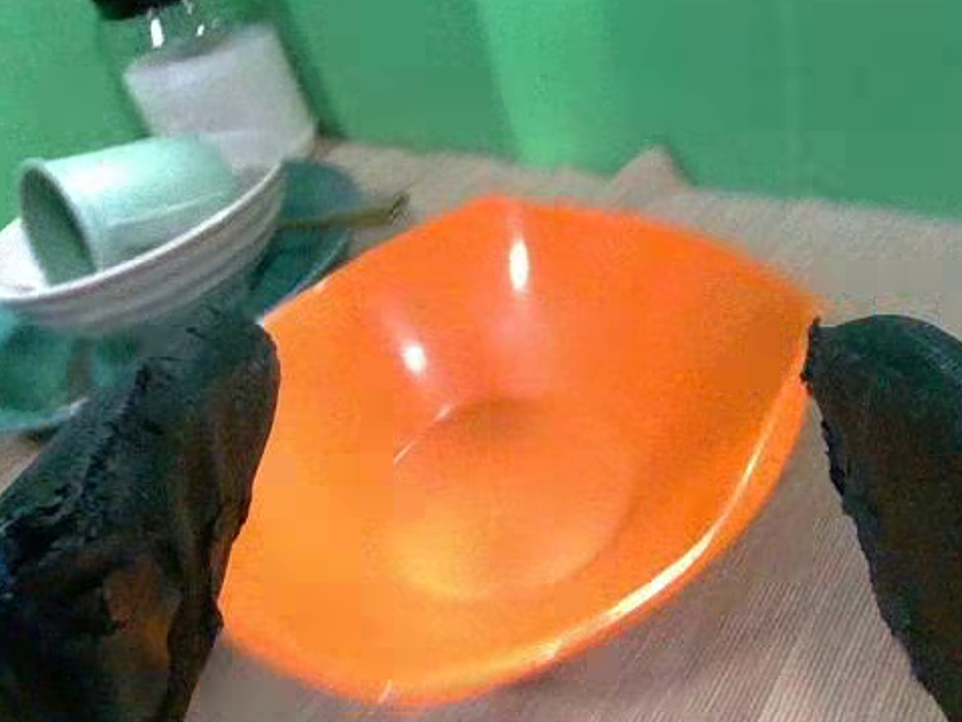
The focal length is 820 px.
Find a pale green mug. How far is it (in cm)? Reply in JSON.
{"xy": [97, 210], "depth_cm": 36.5}
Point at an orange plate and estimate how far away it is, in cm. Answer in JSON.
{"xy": [541, 402], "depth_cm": 29.6}
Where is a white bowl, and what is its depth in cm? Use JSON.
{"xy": [152, 287], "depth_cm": 34.9}
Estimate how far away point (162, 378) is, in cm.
7.9
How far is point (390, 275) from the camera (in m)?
0.314
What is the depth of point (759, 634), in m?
0.211
